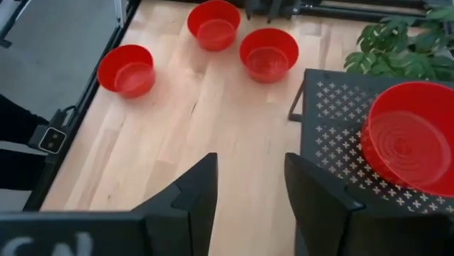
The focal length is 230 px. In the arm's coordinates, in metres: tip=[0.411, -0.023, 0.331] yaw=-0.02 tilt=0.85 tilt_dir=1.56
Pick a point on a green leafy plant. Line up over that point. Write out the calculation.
Green leafy plant: at (398, 55)
Where the gripper would land: (233, 229)
Offset right in the picture ≈ 0.280 m
Offset up in the picture ≈ 0.259 m
Picture right, in the arm's axes = (cos(yaw), sin(yaw)) = (cos(-0.02), sin(-0.02)) = (1.000, -0.020)
Picture up, in the arm's axes = (-sin(yaw), cos(yaw)) = (0.020, 1.000)
Move = offset right × picture right + offset up × picture up = 0.280 × (1.000, -0.020) + 0.259 × (0.020, 1.000) = (0.285, 0.253) m
New position = tip + move = (0.411, -0.023) + (0.285, 0.253) = (0.696, 0.230) m
Distance to move = √(0.285² + 0.253²) = 0.381 m
Already lined up (within 0.02 m)? 0.381 ≥ 0.02, so no
